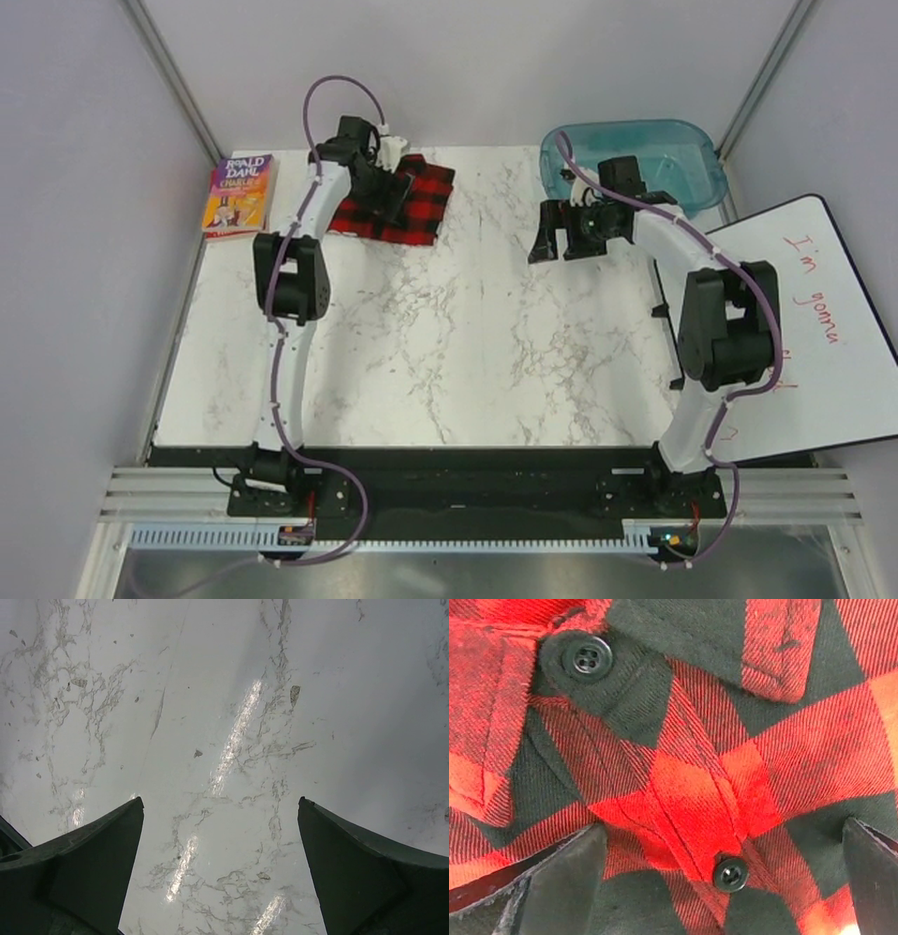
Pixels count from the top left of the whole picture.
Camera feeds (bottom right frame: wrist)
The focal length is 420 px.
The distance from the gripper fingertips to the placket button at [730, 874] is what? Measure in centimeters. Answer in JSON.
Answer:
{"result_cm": 1.6}
